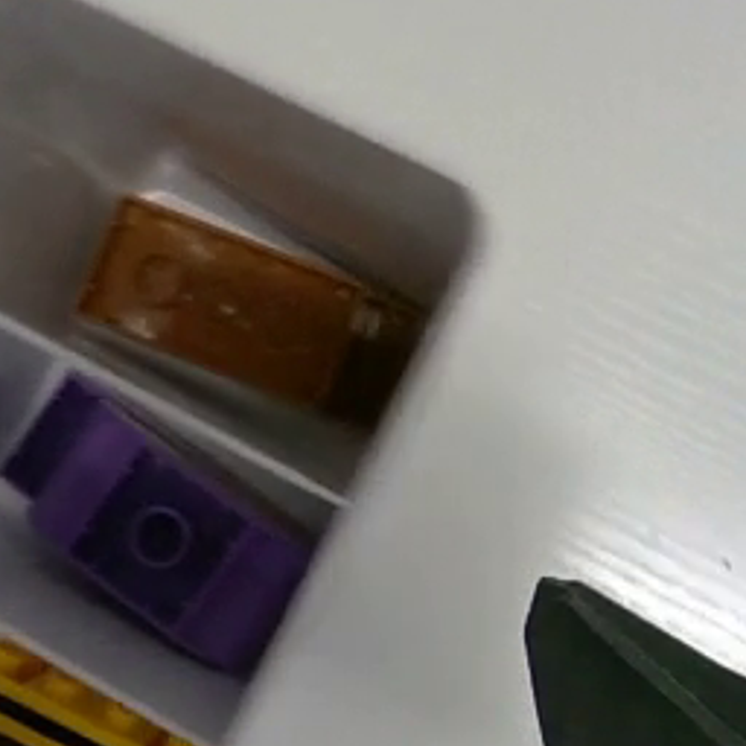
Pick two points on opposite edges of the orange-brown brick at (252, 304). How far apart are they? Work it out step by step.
True span: about 3.3 cm
Endpoints: (222, 380), (276, 248)
Apparent span = sqrt((276 - 222)^2 + (380 - 248)^2) = 143 px
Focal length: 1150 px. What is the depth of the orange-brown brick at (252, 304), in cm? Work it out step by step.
Depth = focal length * true span / apparent span = 1150 * 3.3 / 143 = 26.5 cm
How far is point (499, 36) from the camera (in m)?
0.28
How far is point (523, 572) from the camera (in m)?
0.28
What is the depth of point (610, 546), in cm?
27.6
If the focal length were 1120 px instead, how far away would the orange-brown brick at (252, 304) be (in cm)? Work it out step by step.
Depth = focal length * true span / apparent span = 1120 * 3.3 / 143 = 25.8 cm
